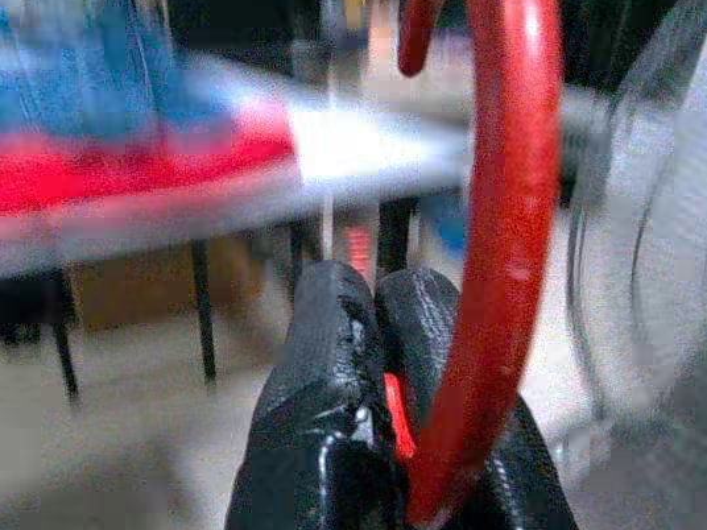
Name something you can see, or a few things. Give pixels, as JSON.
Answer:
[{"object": "red hanger", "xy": [501, 207]}]

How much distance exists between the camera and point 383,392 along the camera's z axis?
62 mm

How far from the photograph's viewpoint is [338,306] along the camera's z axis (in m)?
0.072

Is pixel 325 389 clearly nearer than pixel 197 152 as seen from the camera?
Yes

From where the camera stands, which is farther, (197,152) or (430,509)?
(197,152)

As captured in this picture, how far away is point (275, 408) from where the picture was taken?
2.38 inches

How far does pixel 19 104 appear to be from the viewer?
0.354 meters

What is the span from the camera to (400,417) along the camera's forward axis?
0.063 m

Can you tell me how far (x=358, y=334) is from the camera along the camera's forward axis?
0.221ft

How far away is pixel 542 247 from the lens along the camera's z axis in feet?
0.163

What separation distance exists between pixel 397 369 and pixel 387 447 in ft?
0.040

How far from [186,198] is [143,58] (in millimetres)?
175

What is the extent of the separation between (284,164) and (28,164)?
0.166 meters

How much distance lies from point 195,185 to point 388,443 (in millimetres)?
313

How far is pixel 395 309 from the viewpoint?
7.6cm

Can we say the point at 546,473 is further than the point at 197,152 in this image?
No

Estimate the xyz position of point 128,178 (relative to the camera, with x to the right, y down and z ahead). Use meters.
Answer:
(-0.138, -0.053, 0.322)

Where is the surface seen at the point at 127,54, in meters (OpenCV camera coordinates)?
(-0.190, -0.176, 0.437)
